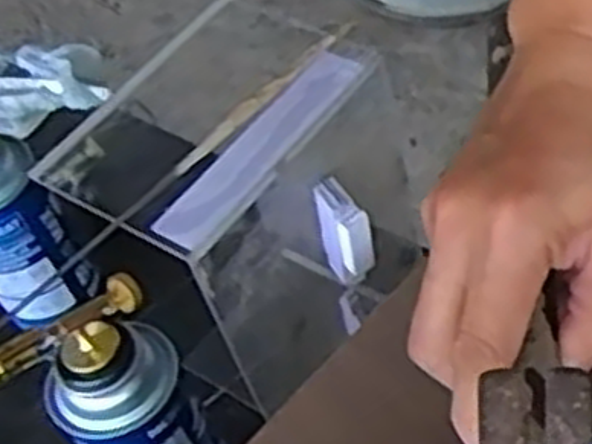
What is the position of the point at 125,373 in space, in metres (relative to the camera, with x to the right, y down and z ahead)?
(-0.083, 0.075, 0.551)

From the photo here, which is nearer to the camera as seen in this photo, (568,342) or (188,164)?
(568,342)

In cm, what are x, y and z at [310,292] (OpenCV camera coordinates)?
(0.9, 4.0, 62.5)

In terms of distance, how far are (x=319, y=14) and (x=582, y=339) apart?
4.783ft

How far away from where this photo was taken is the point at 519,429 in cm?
30.1

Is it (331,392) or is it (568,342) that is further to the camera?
(331,392)

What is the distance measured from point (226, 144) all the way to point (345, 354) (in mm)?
130

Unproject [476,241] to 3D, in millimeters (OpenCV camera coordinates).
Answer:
(61, 7, 361)

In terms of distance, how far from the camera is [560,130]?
14.45 inches

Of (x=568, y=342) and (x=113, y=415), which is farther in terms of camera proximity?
(x=113, y=415)

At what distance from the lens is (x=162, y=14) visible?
1.90m

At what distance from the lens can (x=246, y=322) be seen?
1.909ft

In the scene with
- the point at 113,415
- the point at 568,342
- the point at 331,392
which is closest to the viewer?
the point at 568,342

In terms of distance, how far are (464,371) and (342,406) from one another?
5.46 inches

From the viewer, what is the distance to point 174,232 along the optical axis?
0.54 metres

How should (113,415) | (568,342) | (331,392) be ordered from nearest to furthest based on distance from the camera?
(568,342), (331,392), (113,415)

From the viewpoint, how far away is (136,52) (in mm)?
1828

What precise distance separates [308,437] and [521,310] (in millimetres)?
160

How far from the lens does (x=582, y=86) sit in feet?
1.23

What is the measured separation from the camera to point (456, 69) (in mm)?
1675

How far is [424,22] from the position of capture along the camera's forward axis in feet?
5.78

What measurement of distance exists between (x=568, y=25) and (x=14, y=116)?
24.80 inches

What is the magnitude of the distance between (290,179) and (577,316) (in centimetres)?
21.6
